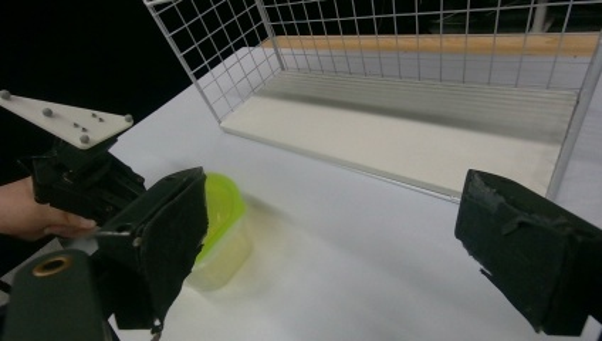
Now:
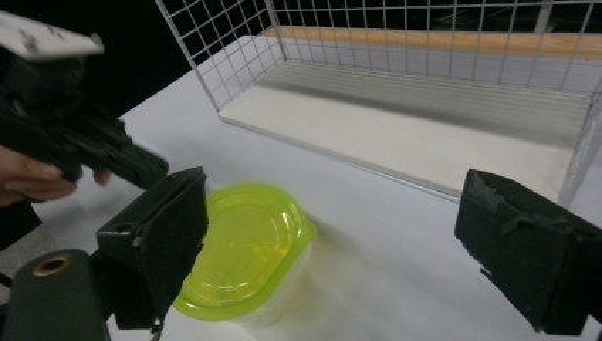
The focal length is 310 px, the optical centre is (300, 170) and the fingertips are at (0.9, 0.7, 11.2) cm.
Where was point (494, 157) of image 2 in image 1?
[486, 155]
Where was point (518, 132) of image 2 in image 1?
[508, 131]
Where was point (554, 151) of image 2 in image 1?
[543, 147]
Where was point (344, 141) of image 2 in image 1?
[341, 146]
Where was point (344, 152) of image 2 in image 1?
[341, 157]
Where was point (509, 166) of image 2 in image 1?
[500, 164]
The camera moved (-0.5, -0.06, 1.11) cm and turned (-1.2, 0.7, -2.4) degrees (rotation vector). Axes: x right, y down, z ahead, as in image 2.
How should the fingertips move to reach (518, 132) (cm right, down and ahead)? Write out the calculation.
Same point in image 1: (508, 131)
Lens distortion: small, but the parallax is too slight for a reliable depth
Estimated depth ≈ 27.2 cm
Right of the camera ≈ 19.4 cm
Down from the camera ≈ -3.3 cm
From the fingertips = (right, down, depth) − fingertips = (19.4, -3.3, 27.2) − (0.9, 0.7, 11.2) = (18.5, -4.0, 16.0) cm
Would the fingertips close on that exact spot? no
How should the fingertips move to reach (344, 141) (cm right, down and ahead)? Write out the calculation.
Same point in image 1: (341, 146)
Lens distortion: small
Without the rotation = (341, 146) rotated by (1.2, -0.7, 2.4) degrees = (338, 141)
Parallax in x = 338 − 344 = -6 px, too small to triangulate
Estimated depth ≈ 32.7 cm
Right of the camera = (x − centre x) × depth / focal length = (344 − 300) × 32.7 / 310 = 4.6 cm
Down from the camera = (y − centre y) × depth / focal length = (141 − 170) × 32.7 / 310 = -3.1 cm
From the fingertips = (right, down, depth) − fingertips = (4.6, -3.1, 32.7) − (0.9, 0.7, 11.2) = (3.7, -3.8, 21.5) cm
Would the fingertips close on that exact spot? no
